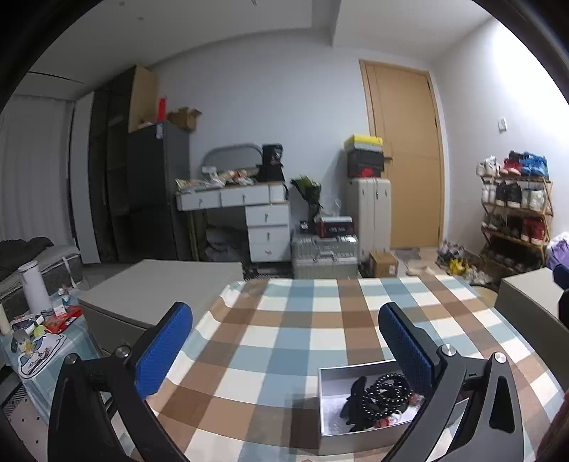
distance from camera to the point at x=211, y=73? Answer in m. 1.80 m.
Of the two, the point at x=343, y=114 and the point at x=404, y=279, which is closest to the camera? The point at x=404, y=279.
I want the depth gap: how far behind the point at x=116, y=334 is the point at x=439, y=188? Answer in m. 1.58 m.
